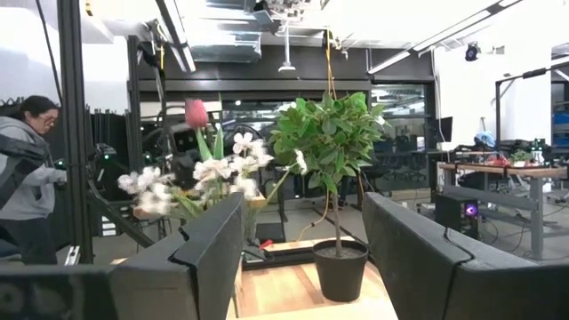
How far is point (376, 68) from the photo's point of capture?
5.261 meters

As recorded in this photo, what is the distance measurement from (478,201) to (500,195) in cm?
22.0

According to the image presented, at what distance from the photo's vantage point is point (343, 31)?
14.878ft

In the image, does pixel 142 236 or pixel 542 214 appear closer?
pixel 142 236

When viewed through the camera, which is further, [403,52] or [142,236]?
[403,52]

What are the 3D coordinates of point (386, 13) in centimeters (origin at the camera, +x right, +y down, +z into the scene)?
(141.9, -199.2, 397.4)

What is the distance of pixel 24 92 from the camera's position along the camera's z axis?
3192 millimetres

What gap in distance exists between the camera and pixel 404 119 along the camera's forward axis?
536.8cm

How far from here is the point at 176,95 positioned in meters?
4.756

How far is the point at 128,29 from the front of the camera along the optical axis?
12.163 ft

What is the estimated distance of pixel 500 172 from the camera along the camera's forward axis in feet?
10.137

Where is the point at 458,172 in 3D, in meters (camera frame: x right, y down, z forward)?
(2.211, 0.175, 3.642)

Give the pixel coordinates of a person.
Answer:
(26, 178)

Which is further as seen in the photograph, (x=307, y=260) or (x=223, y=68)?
(x=223, y=68)

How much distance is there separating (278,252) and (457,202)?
10.677 feet

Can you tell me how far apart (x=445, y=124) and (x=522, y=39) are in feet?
6.886

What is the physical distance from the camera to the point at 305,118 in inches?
20.46

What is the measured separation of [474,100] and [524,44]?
1.069m
